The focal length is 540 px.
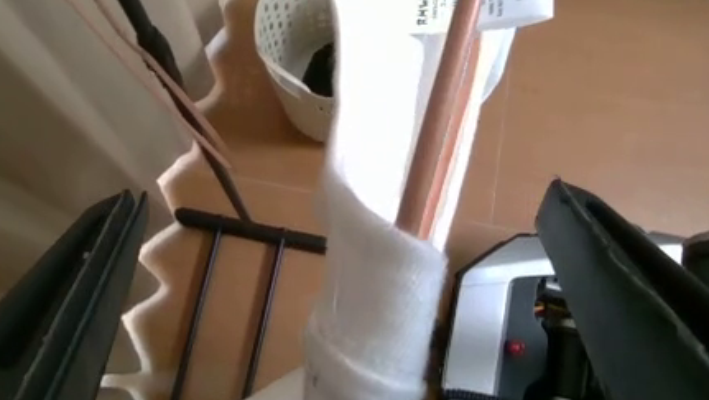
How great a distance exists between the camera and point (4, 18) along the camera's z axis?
23.84 inches

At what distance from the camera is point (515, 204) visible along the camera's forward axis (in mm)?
1396

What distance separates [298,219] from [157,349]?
0.473 metres

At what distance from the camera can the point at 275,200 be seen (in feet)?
4.514

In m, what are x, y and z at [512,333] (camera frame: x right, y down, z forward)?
(0.334, 0.287, 1.154)

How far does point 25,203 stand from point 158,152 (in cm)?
41.0

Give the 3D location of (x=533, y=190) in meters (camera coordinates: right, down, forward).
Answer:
(0.453, -0.022, 1.404)

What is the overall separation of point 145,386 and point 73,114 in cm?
72.3

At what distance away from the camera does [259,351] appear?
1236 mm

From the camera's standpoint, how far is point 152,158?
109.2 cm

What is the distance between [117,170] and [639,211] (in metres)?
1.225

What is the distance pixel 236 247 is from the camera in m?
1.325

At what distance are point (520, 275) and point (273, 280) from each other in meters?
0.565

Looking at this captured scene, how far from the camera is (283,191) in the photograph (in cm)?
138.9

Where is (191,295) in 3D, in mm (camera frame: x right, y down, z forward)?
(-406, 239, 1281)

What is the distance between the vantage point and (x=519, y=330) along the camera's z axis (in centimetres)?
115.5

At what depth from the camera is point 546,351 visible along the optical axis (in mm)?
1143

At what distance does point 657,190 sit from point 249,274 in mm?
1045
